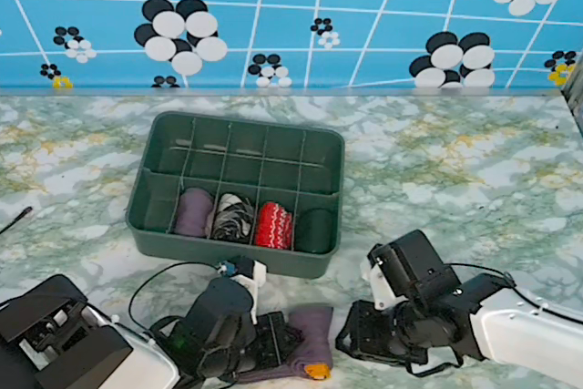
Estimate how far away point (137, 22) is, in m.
1.159
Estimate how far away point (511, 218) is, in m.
1.053
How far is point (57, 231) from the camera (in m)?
1.043
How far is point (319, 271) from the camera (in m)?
0.986
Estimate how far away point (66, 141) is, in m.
1.155
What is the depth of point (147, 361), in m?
0.627
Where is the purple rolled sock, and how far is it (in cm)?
(195, 203), 99.8 cm
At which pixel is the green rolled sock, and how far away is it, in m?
(313, 220), 0.987 m
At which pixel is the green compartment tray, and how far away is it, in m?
(269, 189), 1.008 m
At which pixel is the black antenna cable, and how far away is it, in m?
(25, 211), 1.067 m
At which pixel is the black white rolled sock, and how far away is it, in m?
(233, 216), 0.978 m
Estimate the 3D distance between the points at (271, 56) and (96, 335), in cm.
78.8
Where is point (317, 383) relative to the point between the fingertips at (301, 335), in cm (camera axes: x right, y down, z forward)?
1.8, 5.5, -2.8
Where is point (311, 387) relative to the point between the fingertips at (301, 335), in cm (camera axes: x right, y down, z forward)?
0.9, 5.9, -3.3
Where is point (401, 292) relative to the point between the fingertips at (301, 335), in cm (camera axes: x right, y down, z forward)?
9.1, -9.3, -16.5
